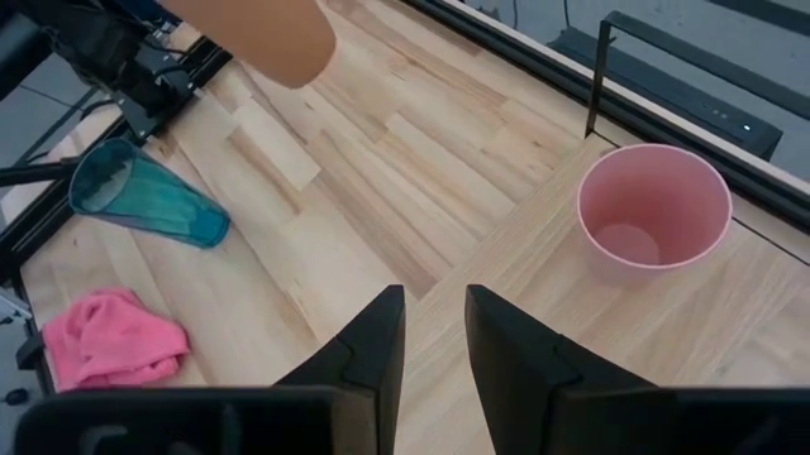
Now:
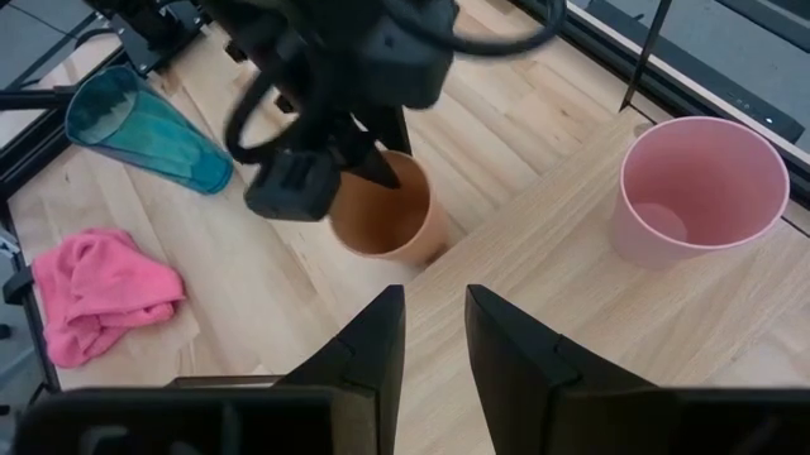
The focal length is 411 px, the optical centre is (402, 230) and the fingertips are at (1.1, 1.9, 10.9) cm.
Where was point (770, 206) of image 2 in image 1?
[718, 222]
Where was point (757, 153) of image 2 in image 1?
[701, 173]
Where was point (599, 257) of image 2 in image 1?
[578, 280]
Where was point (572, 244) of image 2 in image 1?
[552, 269]
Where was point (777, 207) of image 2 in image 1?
[724, 223]
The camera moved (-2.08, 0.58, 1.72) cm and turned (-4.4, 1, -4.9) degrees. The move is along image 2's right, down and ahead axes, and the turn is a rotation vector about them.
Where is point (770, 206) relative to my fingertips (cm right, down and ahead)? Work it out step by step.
In image 1: (718, 222)
Lens distortion: small
With the camera's turn undone = (718, 222) rotated by (4.4, -1, 4.9) degrees = (708, 217)
Shift in x = 708 - 770 = -62 px
Pixels from centre = 708 - 402 = 306 px
Depth = (focal length * move right - pixels from centre * move ahead) / shift = (411 * (-2.08) - 306 * 1.72) / (-62) = (-854.88 - 526.32) / (-62) = -1381.2 / (-62) = 22.3 cm
Right of the camera ≈ 20.3 cm
Down from the camera ≈ -1.3 cm
Offset = (right, down, depth) - fingertips = (20.3, -1.3, 22.3) - (1.1, 1.9, 10.9) = (19.2, -3.2, 11.4) cm
Would the fingertips close on that exact spot? no
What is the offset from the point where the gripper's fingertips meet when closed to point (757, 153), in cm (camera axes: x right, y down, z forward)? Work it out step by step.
In image 1: (701, 173)
Lens distortion: small
With the camera's turn undone = (701, 173) rotated by (4.4, -1, 4.9) degrees = (699, 167)
Shift in x = 699 - 757 = -58 px
Pixels from centre = 699 - 402 = 297 px
Depth = (focal length * move right - pixels from centre * move ahead) / shift = (411 * (-2.08) - 297 * 1.72) / (-58) = (-854.88 - 510.84) / (-58) = -1365.72 / (-58) = 23.5 cm
Right of the camera ≈ 20.6 cm
Down from the camera ≈ -4.5 cm
Offset = (right, down, depth) - fingertips = (20.6, -4.5, 23.5) - (1.1, 1.9, 10.9) = (19.5, -6.4, 12.6) cm
Would the fingertips close on that exact spot? no
